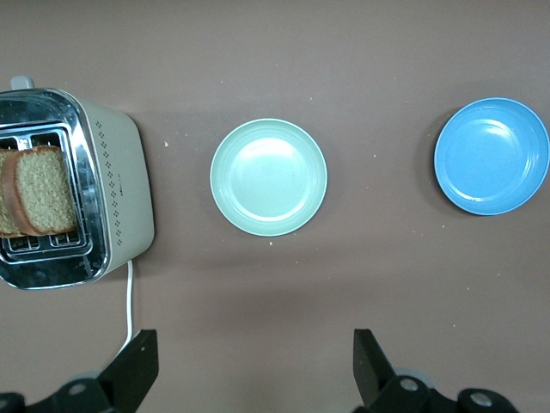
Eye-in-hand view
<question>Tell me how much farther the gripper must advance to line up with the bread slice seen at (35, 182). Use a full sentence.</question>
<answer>Along where the gripper points, the separation between its tips and the bread slice seen at (35, 182) is 228 mm.</answer>
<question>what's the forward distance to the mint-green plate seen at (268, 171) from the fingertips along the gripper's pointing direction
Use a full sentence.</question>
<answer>The remaining forward travel before the fingers are even with the mint-green plate seen at (268, 171) is 427 mm.</answer>
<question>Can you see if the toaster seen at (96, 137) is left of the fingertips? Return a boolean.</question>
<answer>true</answer>
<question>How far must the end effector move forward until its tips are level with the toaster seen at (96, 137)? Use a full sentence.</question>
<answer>Looking down the gripper's axis, the fingertips are behind the toaster seen at (96, 137) by 274 mm.</answer>
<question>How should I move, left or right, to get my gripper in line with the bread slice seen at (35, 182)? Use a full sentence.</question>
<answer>In the photo, the bread slice seen at (35, 182) is found to the left of the gripper.</answer>
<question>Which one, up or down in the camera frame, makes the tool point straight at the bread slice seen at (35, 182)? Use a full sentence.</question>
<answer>To point straight at the bread slice seen at (35, 182), the robot's hand shifts in its camera picture up.</answer>
